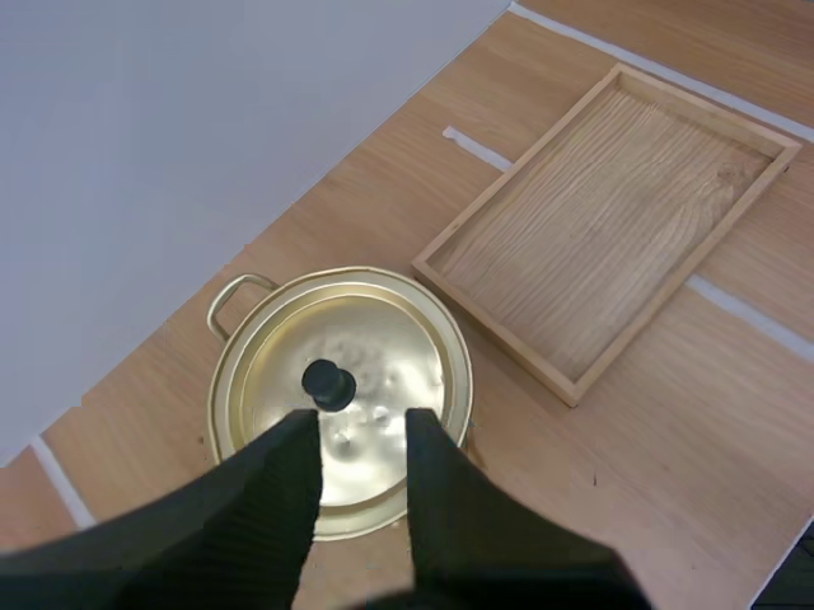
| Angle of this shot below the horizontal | 63 degrees |
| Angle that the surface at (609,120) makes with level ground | 1 degree |
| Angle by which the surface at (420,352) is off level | 7 degrees |
